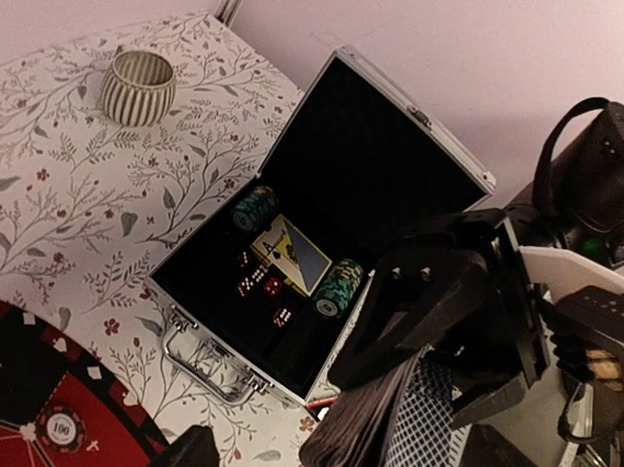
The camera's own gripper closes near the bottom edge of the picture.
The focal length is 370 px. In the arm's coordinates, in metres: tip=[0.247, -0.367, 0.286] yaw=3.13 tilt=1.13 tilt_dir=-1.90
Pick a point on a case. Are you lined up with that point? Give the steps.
Case: pixel (360, 166)
Going straight down, the gripper lands at: (173, 454)
Gap right in the picture: about 0.112 m
Gap up in the picture: about 0.293 m
Picture right, in the arm's axes = (cos(yaw), sin(yaw)) = (cos(3.13), sin(3.13)) = (-1.000, 0.012)
Picture up, in the arm's axes = (-sin(yaw), cos(yaw)) = (-0.012, -1.000)
Move = gap right * picture right + gap up * picture up = 0.112 * (-1.000, 0.012) + 0.293 * (-0.012, -1.000) = (-0.116, -0.292) m
Target = tip + move = (0.247, -0.367) + (-0.116, -0.292) = (0.131, -0.659) m
Length of the move = sqrt((-0.116)^2 + (-0.292)^2) = 0.314 m
Lined up (within 0.02 m)? 0.314 >= 0.02, so no
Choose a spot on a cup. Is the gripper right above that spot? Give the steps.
Cup: pixel (137, 97)
Going straight down, the gripper lands at: (173, 454)
Gap right in the picture: about -0.148 m
Gap up in the picture: about 0.358 m
Picture right, in the arm's axes = (cos(yaw), sin(yaw)) = (cos(3.13), sin(3.13)) = (-1.000, 0.012)
Picture up, in the arm's axes = (-sin(yaw), cos(yaw)) = (-0.012, -1.000)
Move = gap right * picture right + gap up * picture up = -0.148 * (-1.000, 0.012) + 0.358 * (-0.012, -1.000) = (0.144, -0.360) m
Target = tip + move = (0.247, -0.367) + (0.144, -0.360) = (0.391, -0.727) m
Length of the move = sqrt(0.144^2 + (-0.360)^2) = 0.388 m
Lined up (within 0.02 m)? 0.388 >= 0.02, so no
